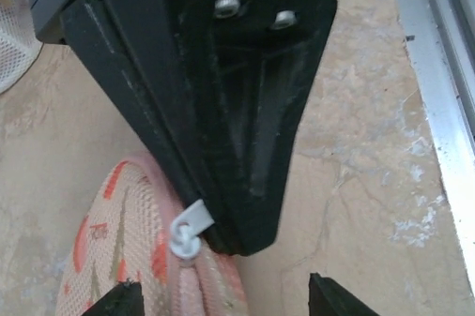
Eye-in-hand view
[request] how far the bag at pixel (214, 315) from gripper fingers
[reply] 5 millimetres.
